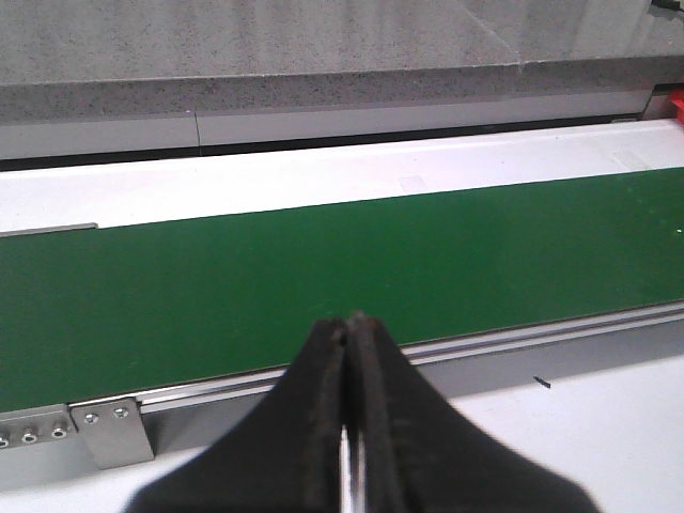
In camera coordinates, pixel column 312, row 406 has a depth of 3.1 inches.
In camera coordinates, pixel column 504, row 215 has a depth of 17.1 inches.
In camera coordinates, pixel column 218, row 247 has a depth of 15.3 inches.
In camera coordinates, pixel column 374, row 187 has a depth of 22.5 inches.
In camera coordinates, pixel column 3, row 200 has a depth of 20.6 inches.
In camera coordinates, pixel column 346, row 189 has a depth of 22.2 inches.
